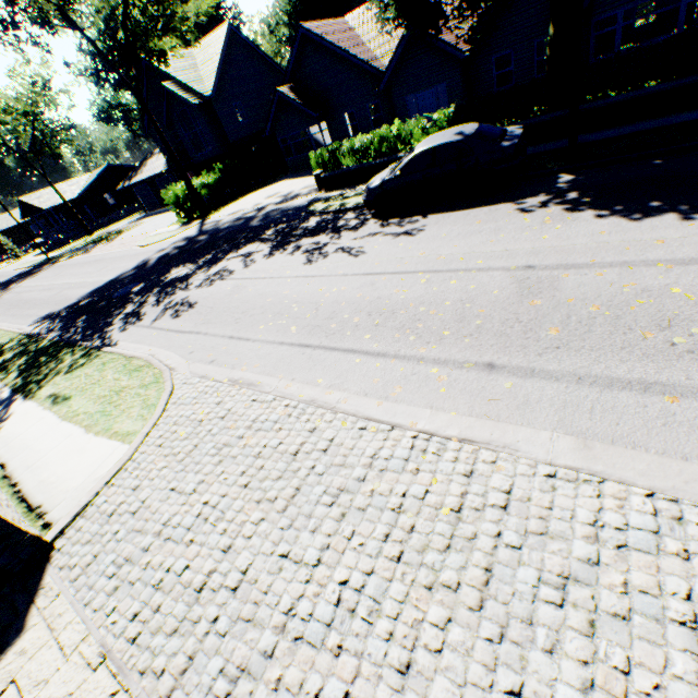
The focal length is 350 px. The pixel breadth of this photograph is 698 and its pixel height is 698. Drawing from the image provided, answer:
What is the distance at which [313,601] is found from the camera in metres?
3.09

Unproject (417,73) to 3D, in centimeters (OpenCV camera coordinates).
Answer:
(388, -1569, 1989)

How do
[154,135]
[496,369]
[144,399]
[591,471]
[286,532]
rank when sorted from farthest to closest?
1. [154,135]
2. [144,399]
3. [496,369]
4. [286,532]
5. [591,471]

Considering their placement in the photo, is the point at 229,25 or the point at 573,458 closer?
the point at 573,458

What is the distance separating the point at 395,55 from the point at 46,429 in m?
23.5

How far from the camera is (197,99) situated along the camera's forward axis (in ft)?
93.1

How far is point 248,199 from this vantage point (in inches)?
977

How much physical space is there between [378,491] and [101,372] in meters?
8.04

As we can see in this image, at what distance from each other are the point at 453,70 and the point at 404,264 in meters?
17.8

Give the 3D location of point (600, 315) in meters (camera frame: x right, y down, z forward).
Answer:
(3.42, -0.45, 4.74)

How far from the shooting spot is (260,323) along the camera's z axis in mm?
8016

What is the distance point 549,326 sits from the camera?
490 cm

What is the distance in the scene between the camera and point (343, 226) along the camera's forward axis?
474 inches

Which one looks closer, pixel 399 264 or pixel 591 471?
pixel 591 471

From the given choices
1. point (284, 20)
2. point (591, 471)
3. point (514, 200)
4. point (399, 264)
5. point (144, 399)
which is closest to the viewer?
point (591, 471)

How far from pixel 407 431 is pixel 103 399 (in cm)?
668

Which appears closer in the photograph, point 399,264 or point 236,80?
point 399,264

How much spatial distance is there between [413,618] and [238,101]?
3861 cm

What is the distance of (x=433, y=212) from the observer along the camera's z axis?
10203 mm

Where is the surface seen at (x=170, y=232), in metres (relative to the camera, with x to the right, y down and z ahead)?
(-11.92, -7.76, 23.33)

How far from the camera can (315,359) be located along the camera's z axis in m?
6.10

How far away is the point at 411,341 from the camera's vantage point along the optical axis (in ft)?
18.5

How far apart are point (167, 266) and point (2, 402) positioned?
28.2ft
